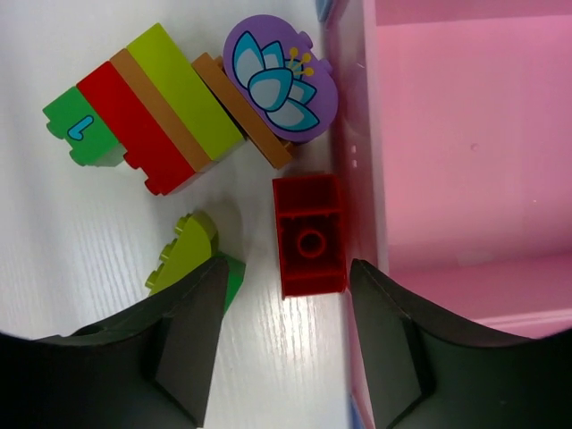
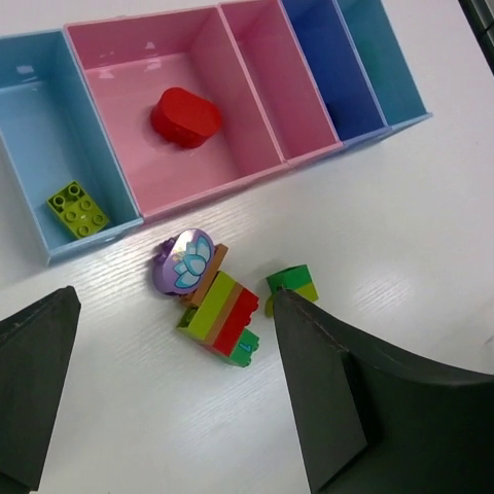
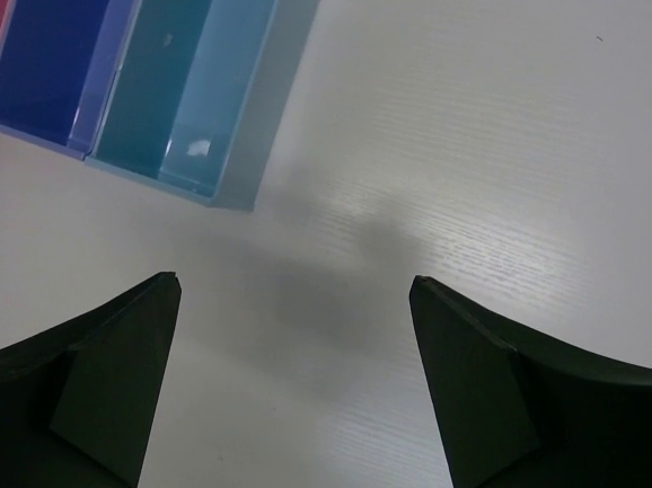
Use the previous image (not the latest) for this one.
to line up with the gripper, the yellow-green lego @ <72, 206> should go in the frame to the right.
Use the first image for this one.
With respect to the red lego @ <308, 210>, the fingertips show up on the left side of the frame.
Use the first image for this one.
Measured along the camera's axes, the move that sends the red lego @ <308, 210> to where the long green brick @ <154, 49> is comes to 71 millimeters to the left, 73 millimeters up and 6 millimeters back.
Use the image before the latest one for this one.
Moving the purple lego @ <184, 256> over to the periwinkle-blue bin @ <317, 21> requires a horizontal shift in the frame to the right.
